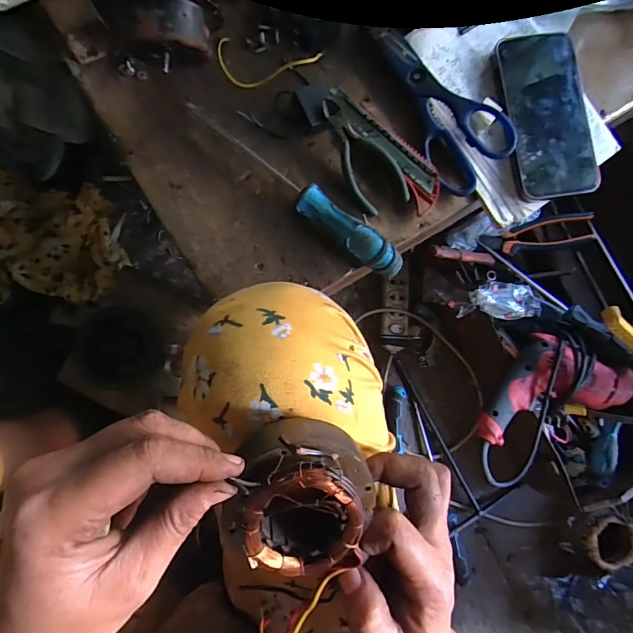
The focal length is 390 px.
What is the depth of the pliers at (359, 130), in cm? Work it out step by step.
Edge pixels: (345, 95), (405, 201)
True size parallel to the image plane ≈ 11.7 cm
Apparent size = √((405 − 345)² + (201 − 95)²) = 122 px
Depth = focal length × true size ÷ apparent size = 390 × 11.7 ÷ 122 = 37.4 cm
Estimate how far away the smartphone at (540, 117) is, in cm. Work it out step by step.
Edge pixels: (530, 35), (563, 196)
True size parallel to the image plane ≈ 16.1 cm
Apparent size = √((563 − 530)² + (196 − 35)²) = 164 px
Depth = focal length × true size ÷ apparent size = 390 × 16.1 ÷ 164 = 38.3 cm
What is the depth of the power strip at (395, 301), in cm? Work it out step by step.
Edge pixels: (404, 262), (401, 350)
True size parallel to the image plane ≈ 15.3 cm
Apparent size = √((404 − 401)² + (350 − 262)²) = 88 px
Depth = focal length × true size ÷ apparent size = 390 × 15.3 ÷ 88 = 67.8 cm
